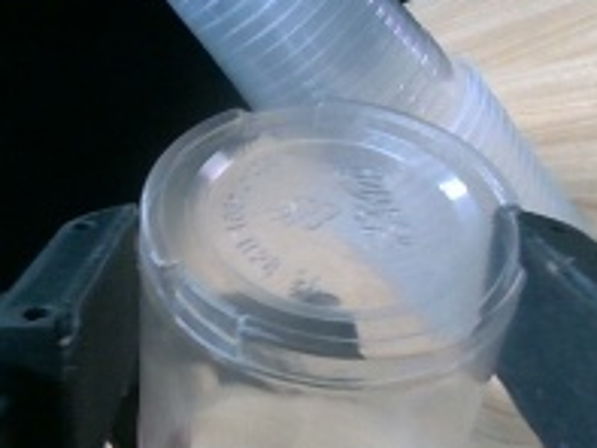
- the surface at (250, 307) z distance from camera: 8.1 centimetres.
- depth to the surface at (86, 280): 7.8 centimetres.
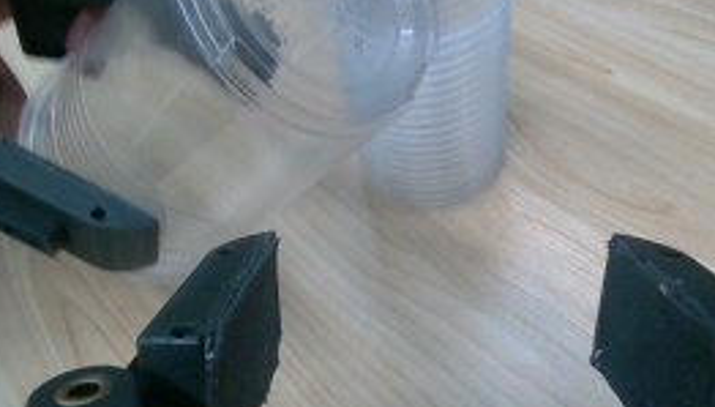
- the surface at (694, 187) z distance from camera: 26.1 centimetres.
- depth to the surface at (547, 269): 24.7 centimetres.
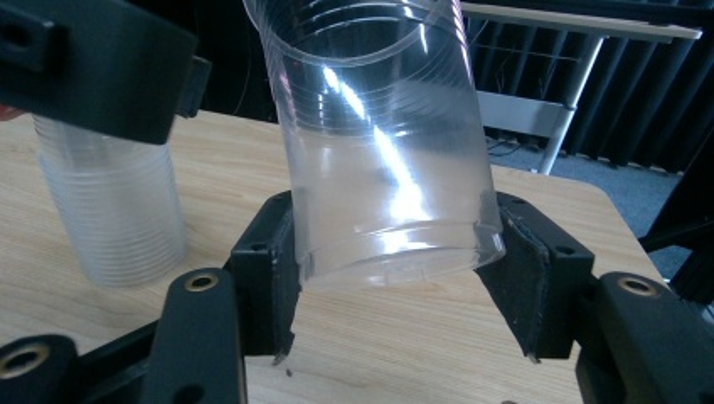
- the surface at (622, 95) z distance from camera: 188.2 centimetres.
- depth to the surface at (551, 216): 38.7 centimetres.
